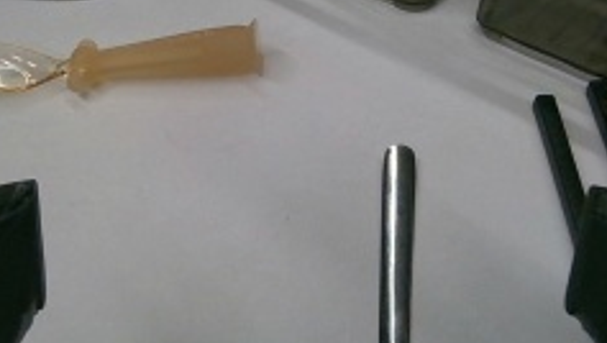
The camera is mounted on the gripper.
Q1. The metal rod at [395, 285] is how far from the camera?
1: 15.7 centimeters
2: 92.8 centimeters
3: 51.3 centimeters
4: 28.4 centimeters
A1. 1

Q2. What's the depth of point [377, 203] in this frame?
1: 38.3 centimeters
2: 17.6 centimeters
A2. 2

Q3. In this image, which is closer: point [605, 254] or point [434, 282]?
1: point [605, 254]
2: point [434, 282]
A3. 1

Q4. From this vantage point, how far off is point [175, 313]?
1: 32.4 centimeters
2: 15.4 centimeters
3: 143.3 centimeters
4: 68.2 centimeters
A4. 2

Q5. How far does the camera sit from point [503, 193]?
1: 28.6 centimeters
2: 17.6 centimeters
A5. 2

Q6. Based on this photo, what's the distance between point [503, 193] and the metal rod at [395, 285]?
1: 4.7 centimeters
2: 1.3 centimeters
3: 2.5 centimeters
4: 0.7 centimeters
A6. 1

